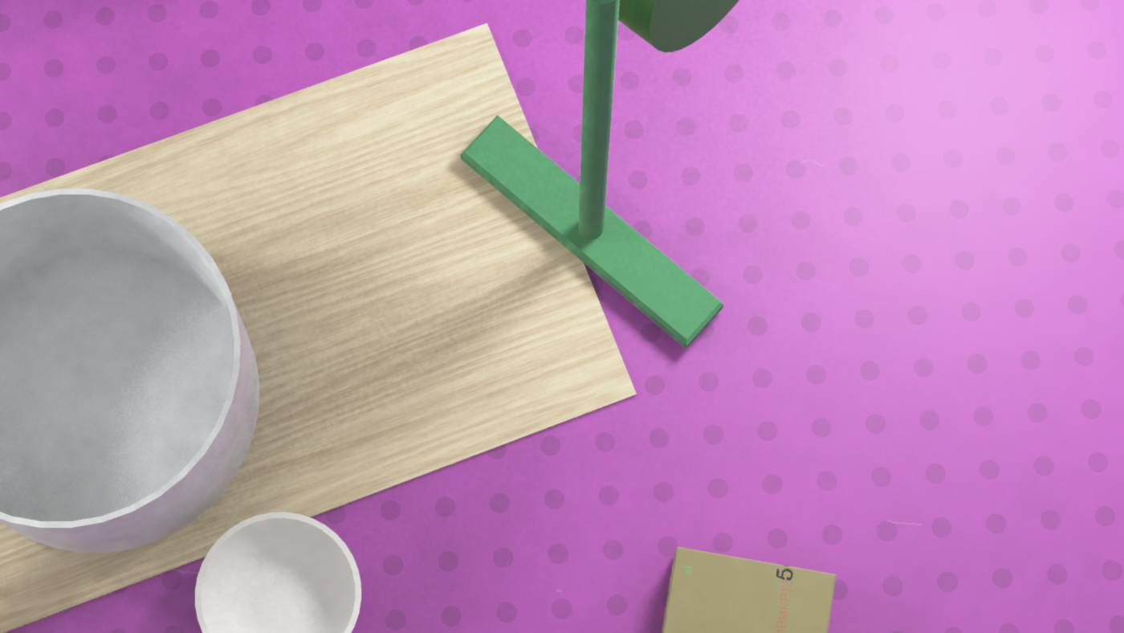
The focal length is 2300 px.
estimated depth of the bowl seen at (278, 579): 3.9 feet
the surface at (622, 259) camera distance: 4.0 feet
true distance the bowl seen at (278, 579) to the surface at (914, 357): 1.2 feet
